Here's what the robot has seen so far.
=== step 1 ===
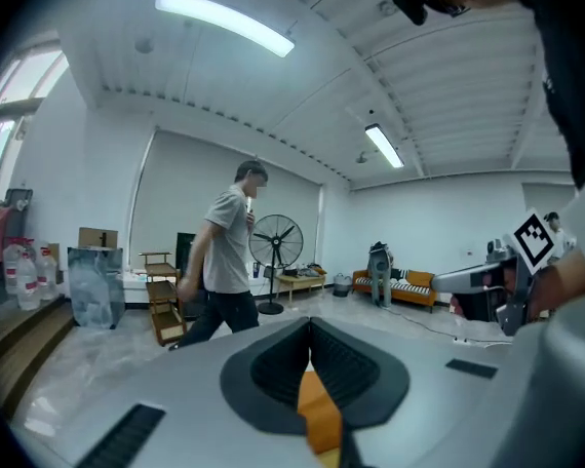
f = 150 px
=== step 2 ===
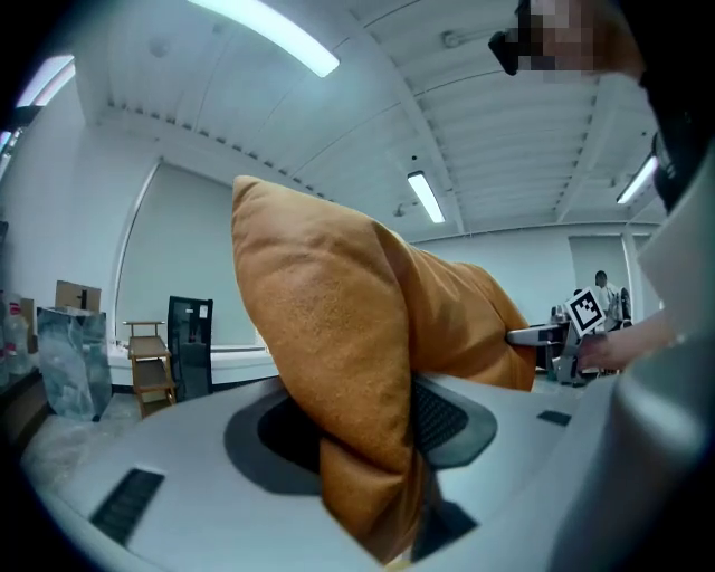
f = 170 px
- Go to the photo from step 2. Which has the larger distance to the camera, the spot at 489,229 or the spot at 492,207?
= spot at 489,229
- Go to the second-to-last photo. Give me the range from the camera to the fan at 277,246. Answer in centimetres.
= 223
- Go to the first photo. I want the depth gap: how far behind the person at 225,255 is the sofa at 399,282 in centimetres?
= 183
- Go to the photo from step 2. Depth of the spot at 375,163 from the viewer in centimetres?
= 189
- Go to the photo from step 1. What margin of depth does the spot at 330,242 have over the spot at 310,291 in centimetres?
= 51
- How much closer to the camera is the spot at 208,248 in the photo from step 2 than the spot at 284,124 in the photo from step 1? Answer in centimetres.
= 64
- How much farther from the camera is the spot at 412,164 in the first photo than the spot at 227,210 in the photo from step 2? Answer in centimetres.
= 80
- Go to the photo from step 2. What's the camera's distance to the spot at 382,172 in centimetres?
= 204
